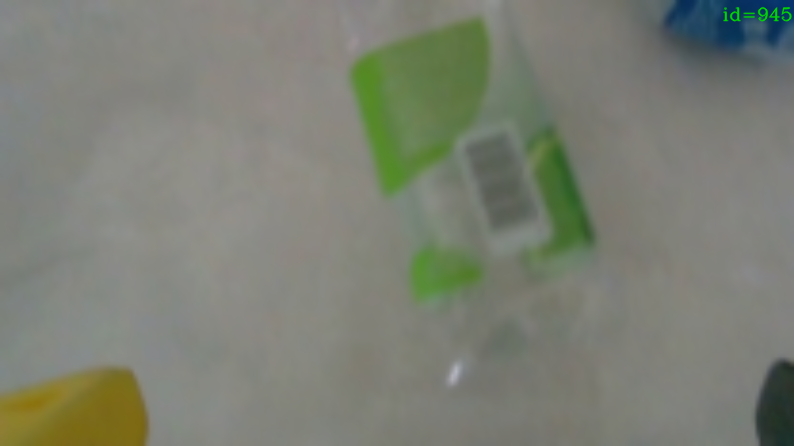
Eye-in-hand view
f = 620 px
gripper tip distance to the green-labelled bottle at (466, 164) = 8 cm
